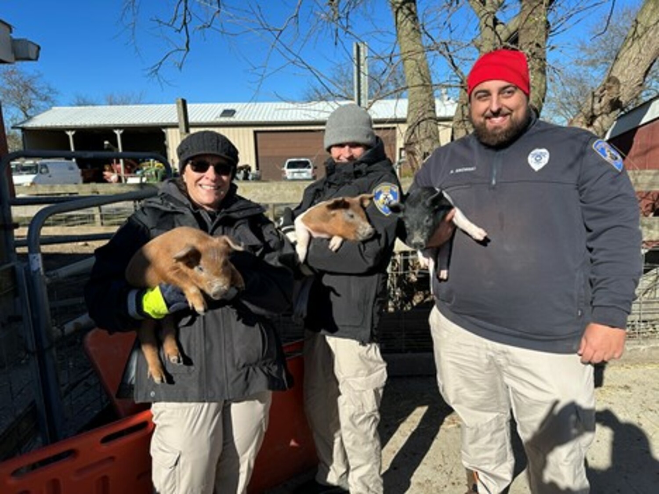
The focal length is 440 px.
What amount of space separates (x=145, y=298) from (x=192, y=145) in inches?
30.4

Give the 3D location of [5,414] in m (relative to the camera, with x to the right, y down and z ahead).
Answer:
(-2.80, 1.45, 3.77)

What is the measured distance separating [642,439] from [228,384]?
329 centimetres

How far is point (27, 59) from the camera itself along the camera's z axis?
5691mm

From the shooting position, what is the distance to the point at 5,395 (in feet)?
13.5

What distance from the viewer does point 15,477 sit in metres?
1.81

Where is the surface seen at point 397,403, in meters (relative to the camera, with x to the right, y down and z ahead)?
(0.62, 1.43, 3.98)

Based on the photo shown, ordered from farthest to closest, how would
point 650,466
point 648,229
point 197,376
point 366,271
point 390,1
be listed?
point 390,1 → point 648,229 → point 650,466 → point 366,271 → point 197,376

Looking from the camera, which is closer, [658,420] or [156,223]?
[156,223]

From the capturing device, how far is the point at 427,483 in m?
3.02

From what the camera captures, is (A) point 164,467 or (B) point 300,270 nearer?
(A) point 164,467

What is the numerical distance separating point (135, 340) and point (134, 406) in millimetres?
431

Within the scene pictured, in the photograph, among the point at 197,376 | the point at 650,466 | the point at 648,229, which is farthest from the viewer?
the point at 648,229

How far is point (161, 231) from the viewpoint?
2.19m

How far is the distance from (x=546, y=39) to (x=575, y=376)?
3.86m

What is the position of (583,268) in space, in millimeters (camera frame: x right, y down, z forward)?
(1262, 107, 2170)

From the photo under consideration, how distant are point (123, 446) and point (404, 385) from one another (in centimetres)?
278

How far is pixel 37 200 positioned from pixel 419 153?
4.22 meters

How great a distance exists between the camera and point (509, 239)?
7.42 feet

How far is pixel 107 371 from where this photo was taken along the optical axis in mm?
2549

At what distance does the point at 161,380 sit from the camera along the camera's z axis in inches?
81.5

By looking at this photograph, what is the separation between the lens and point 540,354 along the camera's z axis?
2240 millimetres

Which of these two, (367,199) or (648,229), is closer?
(367,199)
